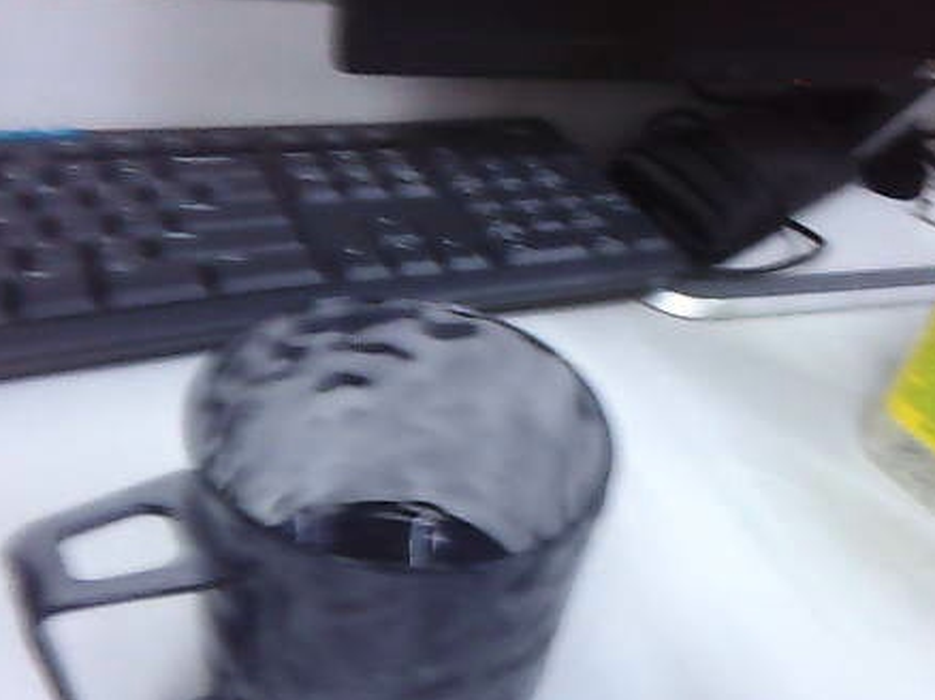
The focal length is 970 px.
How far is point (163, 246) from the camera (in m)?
0.329
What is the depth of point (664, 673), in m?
0.262
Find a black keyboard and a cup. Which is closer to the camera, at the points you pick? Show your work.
Black keyboard: pixel (18, 255), depth ~ 31.2 cm
Cup: pixel (383, 511), depth ~ 22.8 cm
Comparison: 22.8 < 31.2
Closer: cup
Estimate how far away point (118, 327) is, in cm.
30.1
